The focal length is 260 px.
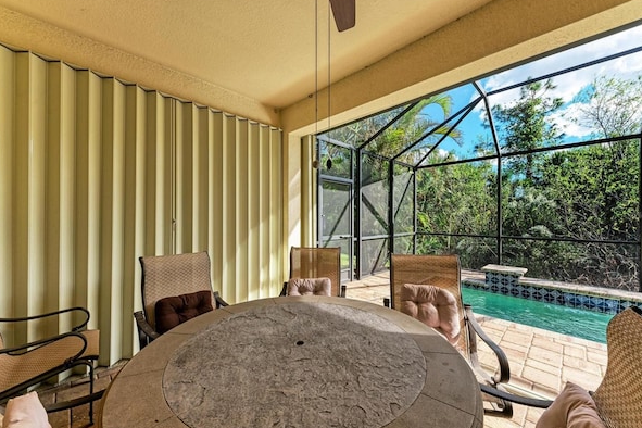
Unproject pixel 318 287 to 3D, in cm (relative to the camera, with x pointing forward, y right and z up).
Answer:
(263, -3, -75)

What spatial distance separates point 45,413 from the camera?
2.84 feet

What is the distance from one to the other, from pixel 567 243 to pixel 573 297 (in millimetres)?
885

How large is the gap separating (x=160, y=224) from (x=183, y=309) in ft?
3.37

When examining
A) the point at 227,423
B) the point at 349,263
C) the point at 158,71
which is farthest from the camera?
the point at 349,263

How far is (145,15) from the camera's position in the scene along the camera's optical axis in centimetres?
208

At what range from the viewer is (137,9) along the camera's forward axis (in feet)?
6.62

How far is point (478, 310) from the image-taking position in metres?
4.12

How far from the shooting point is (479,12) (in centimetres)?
207

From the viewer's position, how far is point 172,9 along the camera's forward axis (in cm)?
202

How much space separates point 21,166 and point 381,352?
290cm

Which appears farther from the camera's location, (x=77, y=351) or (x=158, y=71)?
(x=158, y=71)

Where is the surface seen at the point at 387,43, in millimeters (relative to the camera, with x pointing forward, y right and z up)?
(2488, 632, 1632)

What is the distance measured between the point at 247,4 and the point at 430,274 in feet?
8.75

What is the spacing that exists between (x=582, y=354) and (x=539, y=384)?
3.02ft

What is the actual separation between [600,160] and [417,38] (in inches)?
163

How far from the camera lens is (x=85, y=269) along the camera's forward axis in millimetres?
2211

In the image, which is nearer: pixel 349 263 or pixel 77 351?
pixel 77 351

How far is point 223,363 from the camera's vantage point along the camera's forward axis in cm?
105

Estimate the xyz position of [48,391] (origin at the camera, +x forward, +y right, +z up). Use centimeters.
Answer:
(200, -215, -140)

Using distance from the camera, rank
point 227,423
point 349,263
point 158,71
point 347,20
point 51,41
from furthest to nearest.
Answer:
1. point 349,263
2. point 158,71
3. point 51,41
4. point 347,20
5. point 227,423

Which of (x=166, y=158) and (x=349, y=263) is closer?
(x=166, y=158)

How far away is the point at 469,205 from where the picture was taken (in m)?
5.57
